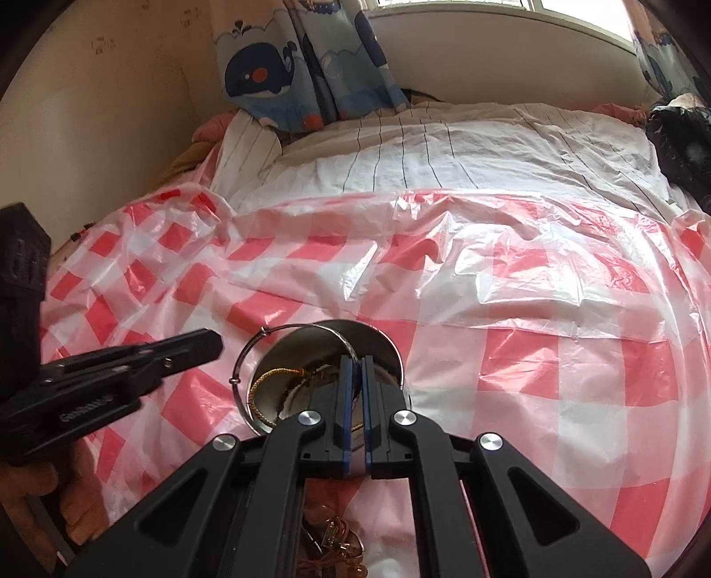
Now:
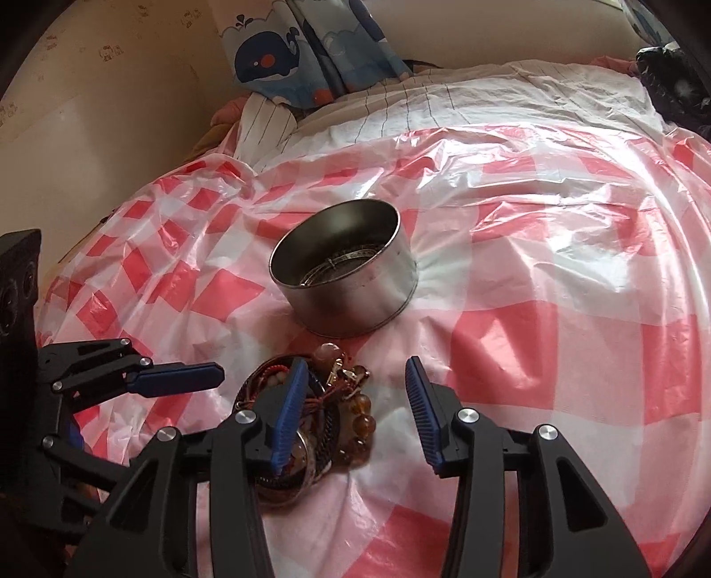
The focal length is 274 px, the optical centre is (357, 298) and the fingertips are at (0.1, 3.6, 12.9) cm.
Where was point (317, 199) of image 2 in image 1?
[300, 281]
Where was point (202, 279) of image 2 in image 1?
[171, 378]
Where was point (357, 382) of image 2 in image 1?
[354, 555]
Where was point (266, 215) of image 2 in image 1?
[240, 293]
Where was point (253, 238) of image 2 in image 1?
[224, 328]
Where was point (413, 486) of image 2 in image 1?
out of view
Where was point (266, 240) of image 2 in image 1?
[238, 332]
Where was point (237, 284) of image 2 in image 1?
[209, 391]
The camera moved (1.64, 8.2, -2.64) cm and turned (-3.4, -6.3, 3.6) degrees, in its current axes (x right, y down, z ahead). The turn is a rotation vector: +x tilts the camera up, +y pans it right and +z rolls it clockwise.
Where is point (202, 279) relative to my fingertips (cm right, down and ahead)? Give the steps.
In image 1: (171, 378)
Lens distortion: too large to triangulate
Depth ≈ 24.7 cm
Right of the camera ≈ -15.8 cm
Down from the camera ≈ -1.9 cm
Offset = (right, down, depth) - fingertips = (-15.8, -1.9, 24.7) - (0.1, 3.6, 12.9) = (-15.9, -5.5, 11.8) cm
Is that point where the fingertips would close? no
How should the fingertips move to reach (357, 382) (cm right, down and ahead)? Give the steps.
In image 1: (354, 555)
Lens distortion: too large to triangulate
Depth ≈ 13.1 cm
Right of the camera ≈ 0.0 cm
Down from the camera ≈ 4.2 cm
Offset = (right, down, depth) - fingertips = (0.0, 4.2, 13.1) - (0.1, 3.6, 12.9) = (-0.1, 0.6, 0.2) cm
Is that point where the fingertips would close? yes
